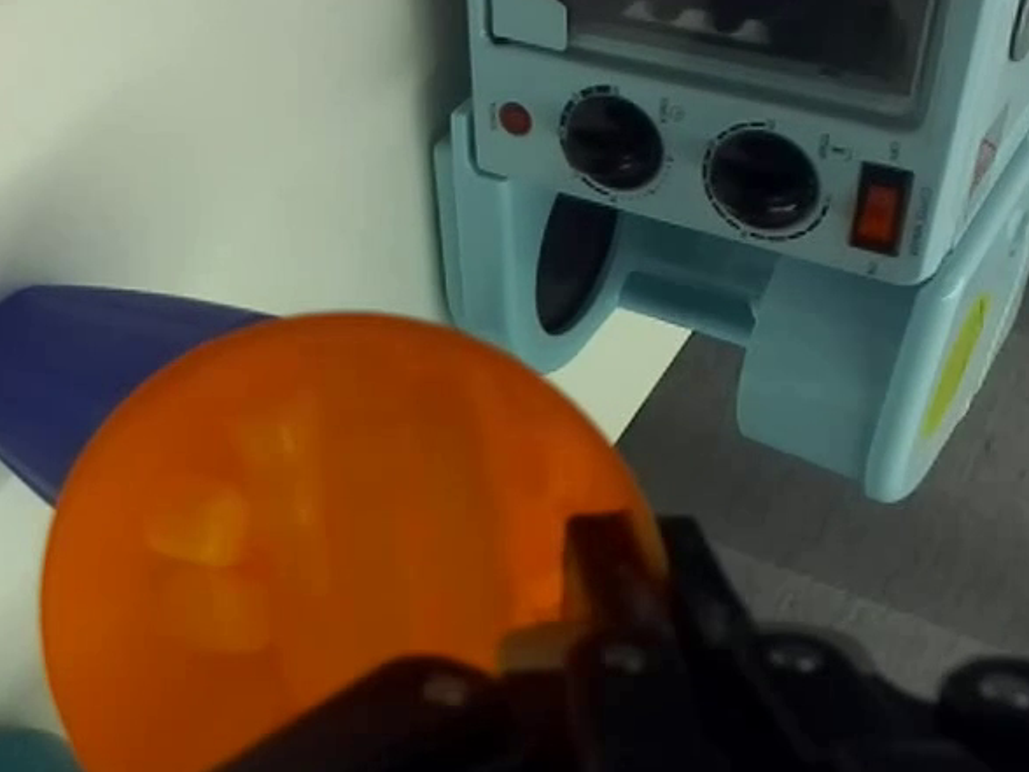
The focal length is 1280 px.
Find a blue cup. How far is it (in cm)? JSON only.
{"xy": [58, 370], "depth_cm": 33.1}
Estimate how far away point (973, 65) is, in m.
0.374
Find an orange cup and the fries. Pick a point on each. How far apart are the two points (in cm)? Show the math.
Orange cup: pixel (347, 562), depth: about 17.6 cm
Fries: pixel (205, 536), depth: about 17.7 cm
Gap across the image: about 2.0 cm
Depth gap = 17.7 - 17.6 = 0.1 cm
Total distance = sqrt(gap across the image^2 + depth gap^2) = sqrt(2.0^2 + 0.1^2) = 2.0 cm
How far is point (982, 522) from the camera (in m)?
1.069
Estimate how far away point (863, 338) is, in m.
0.465
